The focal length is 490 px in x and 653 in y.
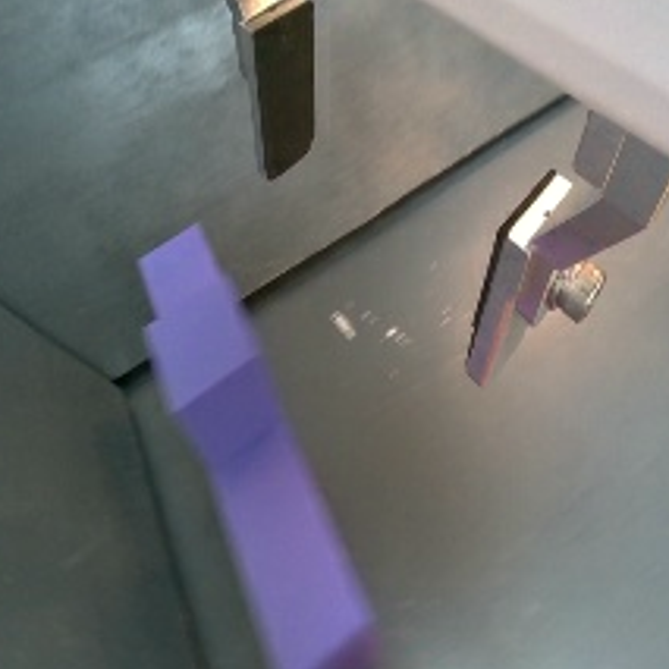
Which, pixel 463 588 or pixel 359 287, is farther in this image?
pixel 359 287

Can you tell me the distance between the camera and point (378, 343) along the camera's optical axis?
275 mm

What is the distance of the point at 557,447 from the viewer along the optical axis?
237 mm

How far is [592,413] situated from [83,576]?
0.784ft

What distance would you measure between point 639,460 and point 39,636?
0.851ft

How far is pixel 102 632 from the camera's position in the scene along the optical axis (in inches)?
7.46

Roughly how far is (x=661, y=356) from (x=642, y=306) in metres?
0.025

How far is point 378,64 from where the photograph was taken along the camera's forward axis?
29.9 centimetres

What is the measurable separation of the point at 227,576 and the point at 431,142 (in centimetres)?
22.4

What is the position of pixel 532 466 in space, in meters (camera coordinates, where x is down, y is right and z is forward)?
(0.048, 0.096, 0.235)

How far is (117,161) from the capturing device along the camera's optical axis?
26.8cm

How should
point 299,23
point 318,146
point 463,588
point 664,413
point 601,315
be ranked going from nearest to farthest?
point 299,23 < point 463,588 < point 664,413 < point 601,315 < point 318,146

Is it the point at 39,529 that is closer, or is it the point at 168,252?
the point at 39,529

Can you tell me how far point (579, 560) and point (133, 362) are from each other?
238 mm

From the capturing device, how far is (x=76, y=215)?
10.43 inches

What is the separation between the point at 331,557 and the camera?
161 millimetres

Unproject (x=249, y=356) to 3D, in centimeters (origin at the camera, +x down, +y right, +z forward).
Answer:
(0.5, -2.7, 15.8)

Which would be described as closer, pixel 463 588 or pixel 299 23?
pixel 299 23

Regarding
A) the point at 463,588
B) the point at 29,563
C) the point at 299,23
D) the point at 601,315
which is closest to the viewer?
the point at 299,23

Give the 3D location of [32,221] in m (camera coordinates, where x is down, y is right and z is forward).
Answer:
(-0.045, -0.158, 0.260)

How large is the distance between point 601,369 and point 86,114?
290 millimetres

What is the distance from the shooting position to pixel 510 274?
4.38 inches

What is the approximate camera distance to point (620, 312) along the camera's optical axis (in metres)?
0.266
